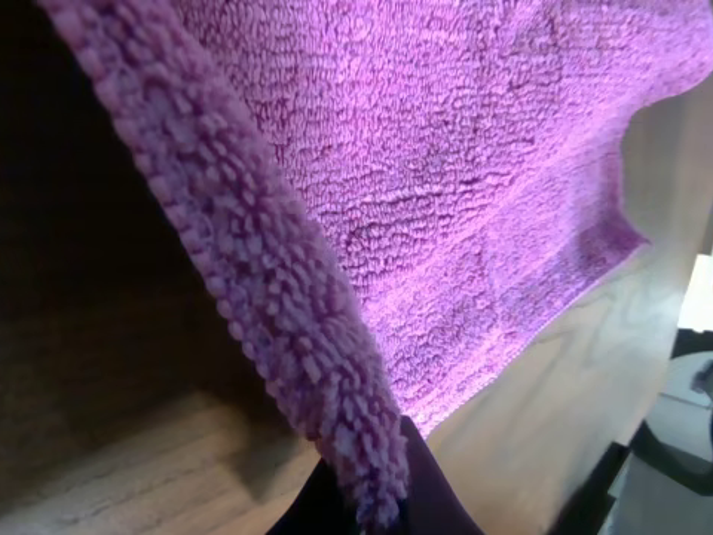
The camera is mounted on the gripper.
How much distance separates the camera from pixel (x=618, y=231)?
Answer: 232 millimeters
does pixel (x=219, y=259) sit further than 100 millimeters away from the lens
(Y/N)
Answer: N
Guess how far pixel (x=551, y=336) is from the lens.
Answer: 259 millimeters
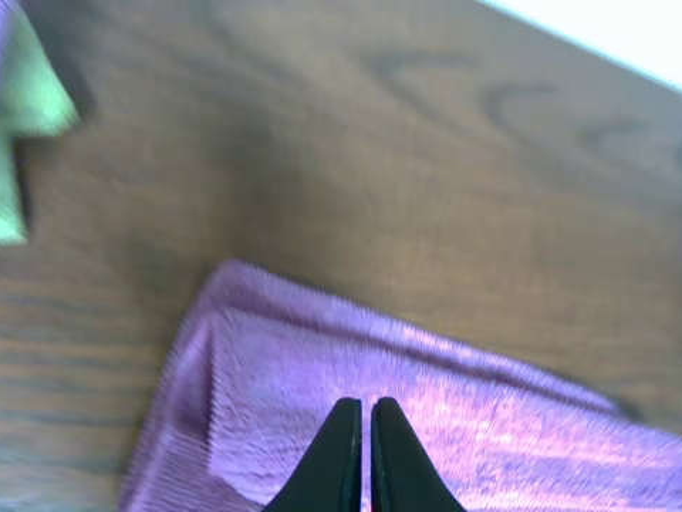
How much distance separates the camera from pixel (x=188, y=194)?
Answer: 221 millimeters
does pixel (x=2, y=181) sit further than 240 millimeters away from the lens
(Y/N)
Answer: N
Guess how far pixel (x=468, y=465) is from the lens.
Answer: 223 millimeters
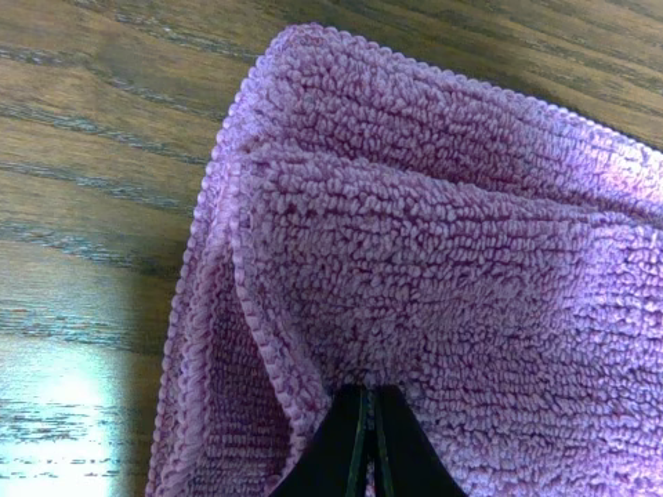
How much distance separates the camera from pixel (x=645, y=50)?
Answer: 109 millimeters
does pixel (x=227, y=235) sit further than 60 millimeters away from the lens
(Y/N)
Answer: Y
Guess how far pixel (x=84, y=234) is from the lens.
Answer: 88 millimeters
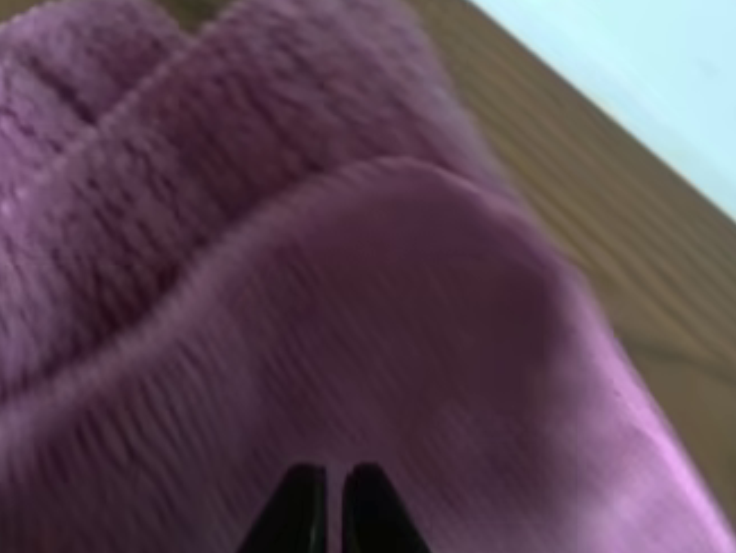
How much distance separates the camera from pixel (x=379, y=481)?
Answer: 87 millimeters
does pixel (x=610, y=87) sit further than 200 millimeters away from the lens
(Y/N)
Answer: Y
Guess how far pixel (x=610, y=12) is from the lens.
Answer: 279 millimeters
